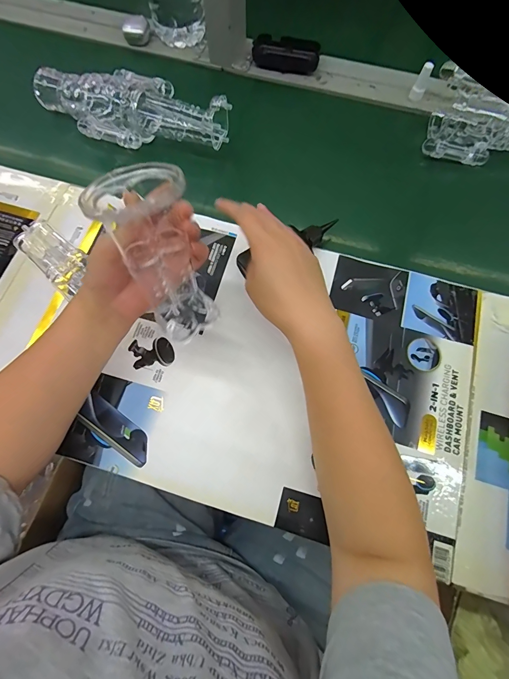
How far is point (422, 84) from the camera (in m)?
0.513
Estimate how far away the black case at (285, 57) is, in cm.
56.0
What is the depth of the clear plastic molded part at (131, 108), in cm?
48.7
